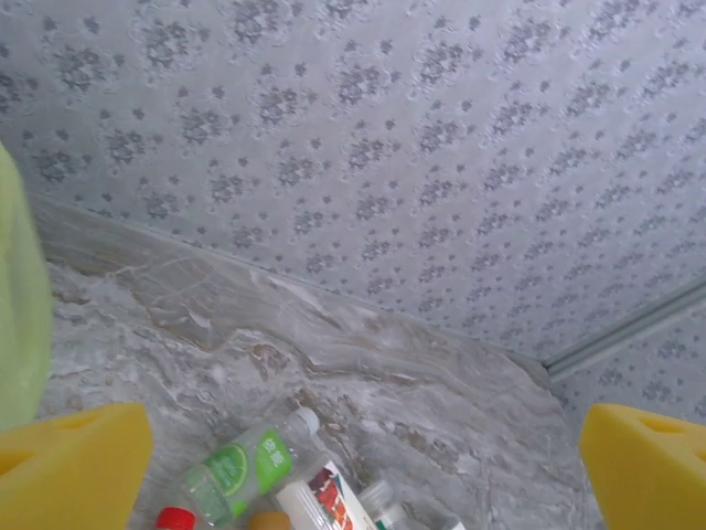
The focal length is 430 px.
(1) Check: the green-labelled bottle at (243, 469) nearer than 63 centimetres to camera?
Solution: Yes
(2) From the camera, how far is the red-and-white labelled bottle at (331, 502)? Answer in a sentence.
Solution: The camera is 40.7 centimetres from the red-and-white labelled bottle at (331, 502).
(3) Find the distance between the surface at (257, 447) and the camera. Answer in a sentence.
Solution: The camera is 40.5 centimetres from the surface at (257, 447).
